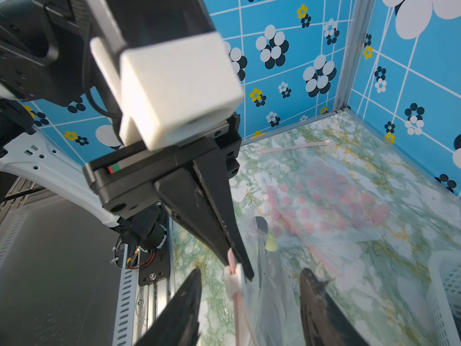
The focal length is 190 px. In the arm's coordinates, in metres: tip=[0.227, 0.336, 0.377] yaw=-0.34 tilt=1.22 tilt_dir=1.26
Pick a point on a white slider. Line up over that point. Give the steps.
White slider: at (233, 280)
Going straight down, the gripper lands at: (250, 295)
Error right in the picture ≈ -0.010 m
Error up in the picture ≈ 0.007 m
Picture right, in the arm's axes = (cos(yaw), sin(yaw)) = (cos(-0.34), sin(-0.34)) = (0.943, -0.333)
Picture up, in the arm's axes = (-sin(yaw), cos(yaw)) = (0.333, 0.943)
Move = error right × picture right + error up × picture up = -0.010 × (0.943, -0.333) + 0.007 × (0.333, 0.943) = (-0.007, 0.010) m
New position = tip + move = (0.227, 0.336) + (-0.007, 0.010) = (0.220, 0.346) m
Length of the move = √((-0.007)² + 0.010²) = 0.012 m
Lined up already (within 0.02 m)? 0.012 < 0.02, so yes
